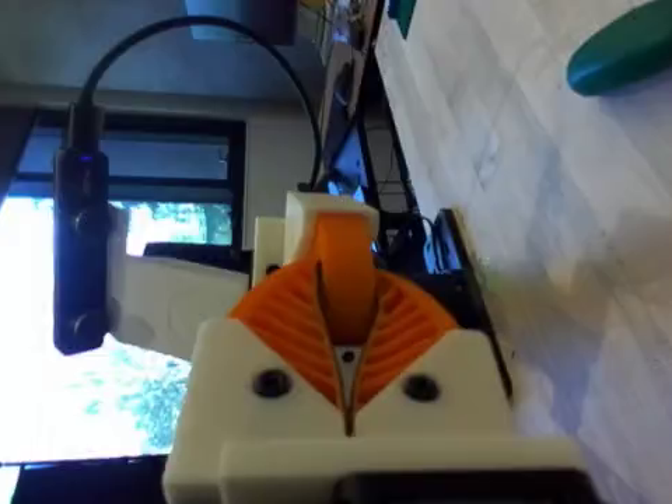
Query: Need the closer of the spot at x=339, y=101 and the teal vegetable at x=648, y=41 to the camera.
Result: the teal vegetable at x=648, y=41
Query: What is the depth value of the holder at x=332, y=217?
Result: roughly 195 millimetres
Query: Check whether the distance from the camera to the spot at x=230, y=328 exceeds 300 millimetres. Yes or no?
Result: no
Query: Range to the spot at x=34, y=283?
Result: roughly 2789 millimetres
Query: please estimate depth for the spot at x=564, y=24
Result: roughly 333 millimetres
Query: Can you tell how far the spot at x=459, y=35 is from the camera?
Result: roughly 500 millimetres
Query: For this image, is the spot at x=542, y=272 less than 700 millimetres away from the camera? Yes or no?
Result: yes
